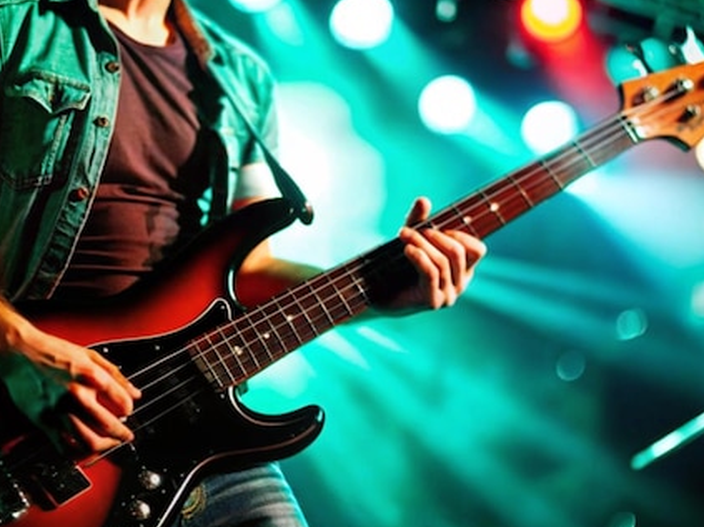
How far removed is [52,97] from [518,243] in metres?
4.23

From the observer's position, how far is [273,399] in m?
4.39

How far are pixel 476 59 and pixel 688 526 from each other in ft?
12.5

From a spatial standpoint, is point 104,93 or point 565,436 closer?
point 104,93

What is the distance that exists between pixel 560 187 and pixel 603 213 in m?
4.01

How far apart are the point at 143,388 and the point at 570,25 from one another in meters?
4.44

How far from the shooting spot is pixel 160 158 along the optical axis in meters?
2.31

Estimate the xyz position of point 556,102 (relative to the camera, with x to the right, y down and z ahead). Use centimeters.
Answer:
(144, -114, 590)

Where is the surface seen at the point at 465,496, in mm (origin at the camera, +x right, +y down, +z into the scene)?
(750, 1543, 5582)

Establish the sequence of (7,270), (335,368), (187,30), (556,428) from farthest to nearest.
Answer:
(556,428)
(335,368)
(187,30)
(7,270)

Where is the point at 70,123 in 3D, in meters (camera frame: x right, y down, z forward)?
(-0.71, -0.35, 2.15)

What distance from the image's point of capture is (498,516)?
224 inches

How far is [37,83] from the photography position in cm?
212

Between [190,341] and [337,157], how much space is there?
3324mm

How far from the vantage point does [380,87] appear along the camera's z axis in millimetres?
5421

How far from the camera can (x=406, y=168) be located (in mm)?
5505

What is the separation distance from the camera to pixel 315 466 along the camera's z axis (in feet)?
15.4

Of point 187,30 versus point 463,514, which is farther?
point 463,514

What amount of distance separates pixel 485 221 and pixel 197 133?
0.85m

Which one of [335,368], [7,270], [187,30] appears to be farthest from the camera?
[335,368]

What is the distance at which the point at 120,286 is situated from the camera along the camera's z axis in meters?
2.10

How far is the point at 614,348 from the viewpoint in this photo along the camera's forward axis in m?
6.39
